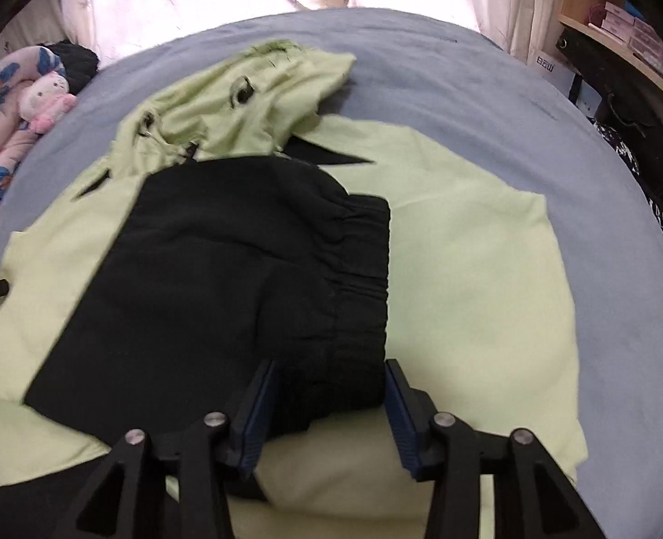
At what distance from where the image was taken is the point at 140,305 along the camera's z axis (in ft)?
0.379

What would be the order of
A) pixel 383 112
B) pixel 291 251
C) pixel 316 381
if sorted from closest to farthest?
1. pixel 316 381
2. pixel 291 251
3. pixel 383 112

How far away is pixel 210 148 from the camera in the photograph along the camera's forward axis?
0.629ft

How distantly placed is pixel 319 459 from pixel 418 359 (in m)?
0.064

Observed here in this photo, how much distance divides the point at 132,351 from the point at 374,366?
0.115 m

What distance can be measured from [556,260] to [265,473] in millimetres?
200

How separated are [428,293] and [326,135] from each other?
0.467ft

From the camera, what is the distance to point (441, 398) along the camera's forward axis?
11.1cm

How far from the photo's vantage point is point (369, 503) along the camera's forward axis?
0.268 ft

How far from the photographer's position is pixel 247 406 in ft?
0.240

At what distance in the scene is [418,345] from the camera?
0.411 feet

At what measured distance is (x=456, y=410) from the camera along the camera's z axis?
107 mm

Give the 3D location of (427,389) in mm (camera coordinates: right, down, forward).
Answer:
(45, 55, 114)

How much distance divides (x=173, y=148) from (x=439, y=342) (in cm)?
25.1

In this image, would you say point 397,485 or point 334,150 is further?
point 334,150

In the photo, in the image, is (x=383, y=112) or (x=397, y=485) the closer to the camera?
(x=397, y=485)

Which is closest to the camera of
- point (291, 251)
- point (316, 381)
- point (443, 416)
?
point (443, 416)

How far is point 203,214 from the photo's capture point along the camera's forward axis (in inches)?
5.27

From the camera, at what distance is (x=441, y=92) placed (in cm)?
25.9

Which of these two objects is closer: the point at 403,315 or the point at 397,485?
the point at 397,485

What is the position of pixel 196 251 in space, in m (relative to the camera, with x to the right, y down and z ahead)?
(-0.067, -0.010, 0.127)

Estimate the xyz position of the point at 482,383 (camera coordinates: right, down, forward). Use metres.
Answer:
(0.073, 0.053, 0.111)

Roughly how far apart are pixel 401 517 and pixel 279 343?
0.094m
